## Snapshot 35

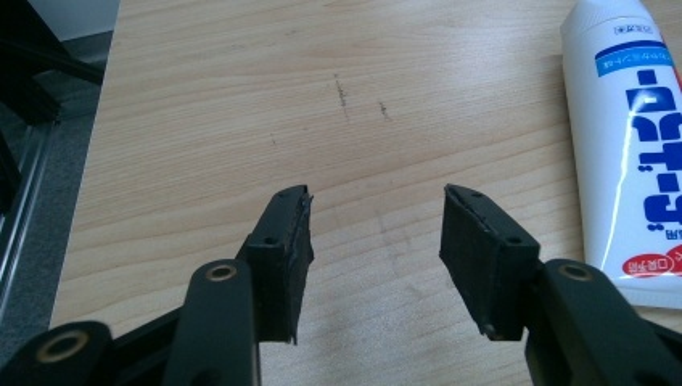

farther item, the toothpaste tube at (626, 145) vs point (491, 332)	the toothpaste tube at (626, 145)
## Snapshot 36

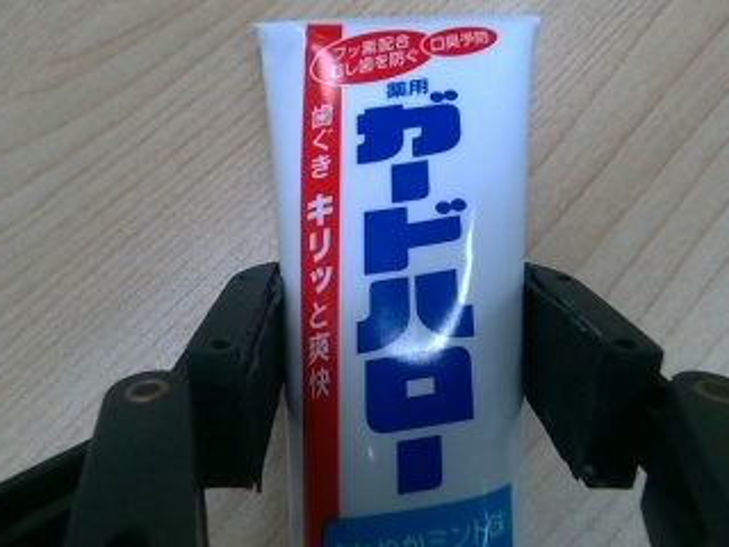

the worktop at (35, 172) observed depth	11.1 centimeters
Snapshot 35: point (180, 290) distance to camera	14.8 centimeters
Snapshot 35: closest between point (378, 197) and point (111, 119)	point (378, 197)
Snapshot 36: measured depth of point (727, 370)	11.3 centimeters
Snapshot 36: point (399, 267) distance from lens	7.9 centimeters
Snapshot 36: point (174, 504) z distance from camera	4.7 centimeters
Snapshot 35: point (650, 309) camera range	12.7 centimeters
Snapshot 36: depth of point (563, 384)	7.8 centimeters
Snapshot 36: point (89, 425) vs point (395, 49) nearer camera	point (395, 49)
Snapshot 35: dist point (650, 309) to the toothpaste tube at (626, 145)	6.3 centimeters
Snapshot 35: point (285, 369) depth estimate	12.8 centimeters
